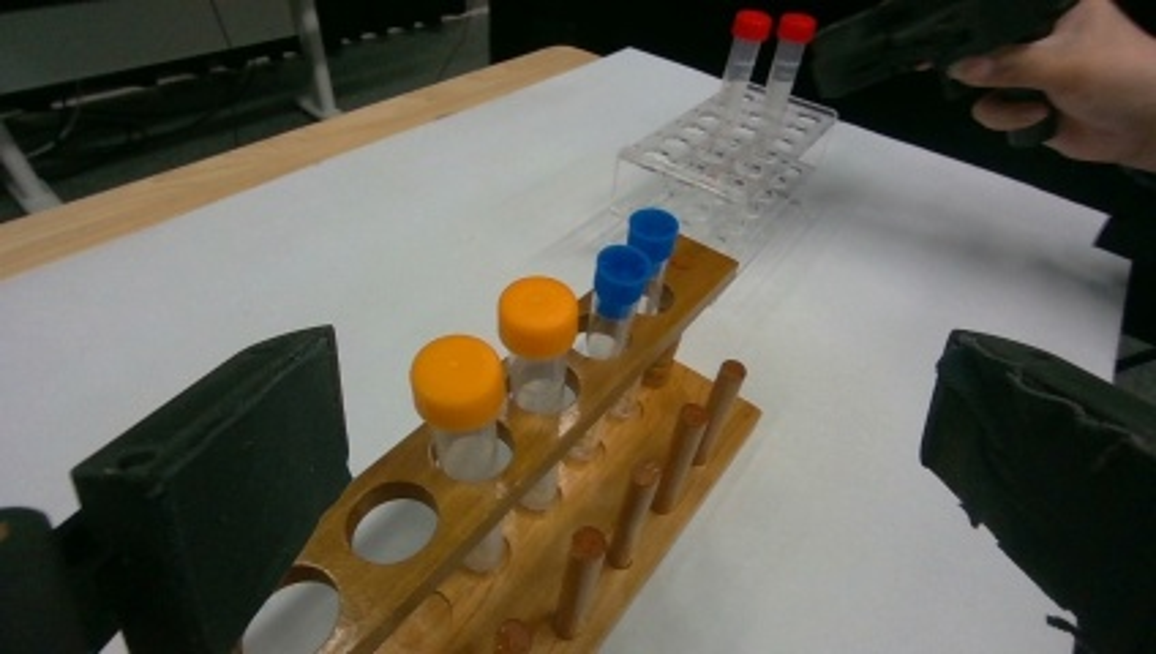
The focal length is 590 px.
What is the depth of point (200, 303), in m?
0.32
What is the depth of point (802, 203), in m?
0.45
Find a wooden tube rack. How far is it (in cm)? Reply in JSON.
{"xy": [399, 595], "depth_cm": 13.6}
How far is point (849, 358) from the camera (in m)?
0.33
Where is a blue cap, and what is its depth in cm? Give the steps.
Position in the image: (622, 271)
Edge pixels: (622, 246), (622, 317)
Size in pixels = 317 - 246 = 71 px
Actual size ≈ 2.1 cm
Depth = focal length * actual size / size in pixels = 590 * 2.1 / 71 = 17.5 cm
